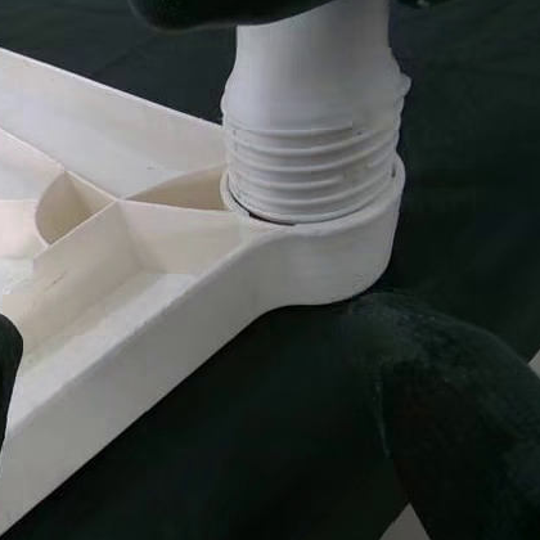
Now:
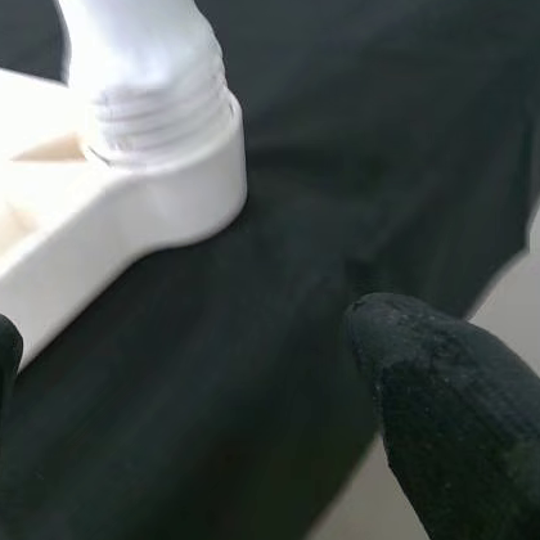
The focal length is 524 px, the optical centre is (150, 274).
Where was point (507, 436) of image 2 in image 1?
on the gripper
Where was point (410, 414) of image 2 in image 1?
on the gripper
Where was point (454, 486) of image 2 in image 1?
on the gripper
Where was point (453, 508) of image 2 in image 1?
on the gripper
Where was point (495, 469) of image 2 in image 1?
on the gripper
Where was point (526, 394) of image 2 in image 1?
on the gripper
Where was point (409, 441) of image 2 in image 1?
on the gripper
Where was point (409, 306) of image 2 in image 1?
on the gripper
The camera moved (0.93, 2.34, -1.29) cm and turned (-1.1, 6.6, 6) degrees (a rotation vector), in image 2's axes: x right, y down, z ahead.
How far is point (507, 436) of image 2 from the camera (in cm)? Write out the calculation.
Same point in image 1: it moves with the camera, so can't triangulate
Depth by eye ≈ 6.1 cm
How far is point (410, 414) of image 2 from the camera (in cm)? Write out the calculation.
Same point in image 1: it moves with the camera, so can't triangulate
Depth by eye ≈ 7.7 cm
